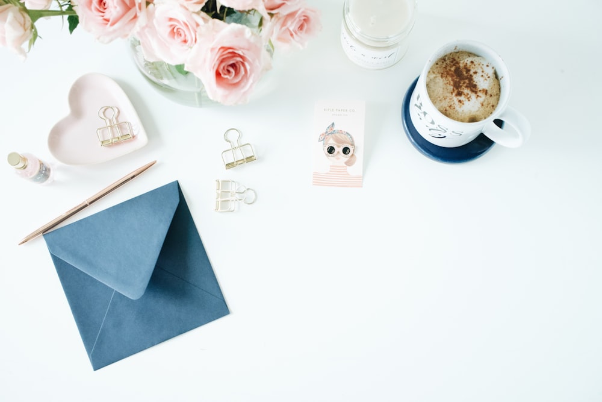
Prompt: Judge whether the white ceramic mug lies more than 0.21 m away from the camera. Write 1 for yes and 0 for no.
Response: 1

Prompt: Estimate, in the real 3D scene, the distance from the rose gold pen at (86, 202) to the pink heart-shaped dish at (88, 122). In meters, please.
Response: 0.075

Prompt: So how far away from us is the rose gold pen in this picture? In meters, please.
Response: 0.533

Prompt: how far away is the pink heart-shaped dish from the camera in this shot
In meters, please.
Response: 0.535

